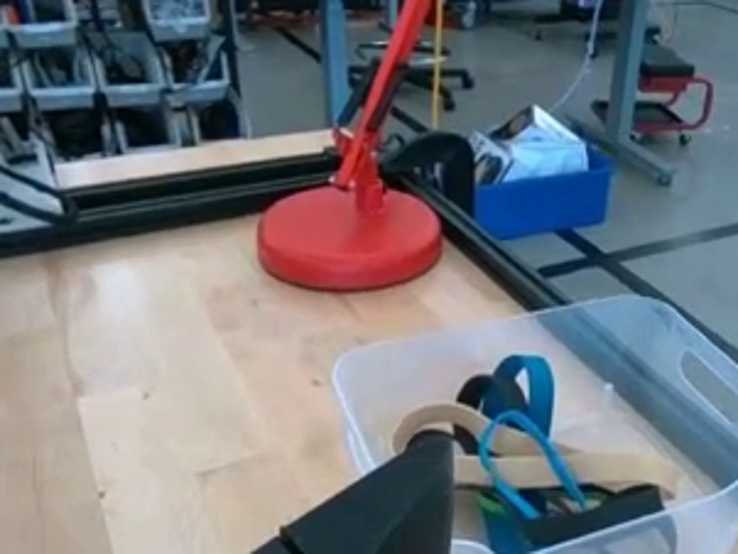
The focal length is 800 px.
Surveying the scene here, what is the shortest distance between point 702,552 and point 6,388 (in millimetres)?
416

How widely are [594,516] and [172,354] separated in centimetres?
31.1

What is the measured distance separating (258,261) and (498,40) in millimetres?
4030

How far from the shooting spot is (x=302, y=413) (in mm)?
488

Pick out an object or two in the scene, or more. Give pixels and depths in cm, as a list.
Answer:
- bin (717, 413): 39.7 cm

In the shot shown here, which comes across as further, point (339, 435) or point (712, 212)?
point (712, 212)

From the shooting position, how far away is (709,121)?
346.3 cm

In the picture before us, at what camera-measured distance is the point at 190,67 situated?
229.9 cm

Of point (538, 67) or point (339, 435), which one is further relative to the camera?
point (538, 67)

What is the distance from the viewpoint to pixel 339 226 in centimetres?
64.8

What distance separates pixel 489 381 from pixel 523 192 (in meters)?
2.077

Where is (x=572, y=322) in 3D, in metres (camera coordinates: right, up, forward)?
(0.117, -0.026, 0.441)

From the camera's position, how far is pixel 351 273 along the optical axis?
0.604 meters

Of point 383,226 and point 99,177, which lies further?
point 99,177

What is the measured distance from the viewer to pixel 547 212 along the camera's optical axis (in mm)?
2487

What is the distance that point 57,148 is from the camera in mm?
2288

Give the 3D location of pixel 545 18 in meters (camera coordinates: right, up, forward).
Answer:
(1.097, 1.593, 4.872)

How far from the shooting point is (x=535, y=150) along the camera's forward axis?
2.496 metres
